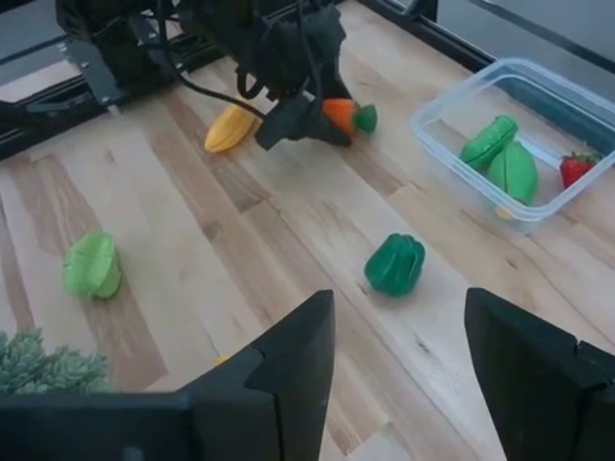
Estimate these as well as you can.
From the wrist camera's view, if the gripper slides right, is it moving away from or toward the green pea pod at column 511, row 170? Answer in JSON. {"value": "toward"}
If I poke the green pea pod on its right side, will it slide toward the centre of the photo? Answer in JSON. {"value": "yes"}
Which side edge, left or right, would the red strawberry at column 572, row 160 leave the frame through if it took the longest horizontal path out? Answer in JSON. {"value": "left"}
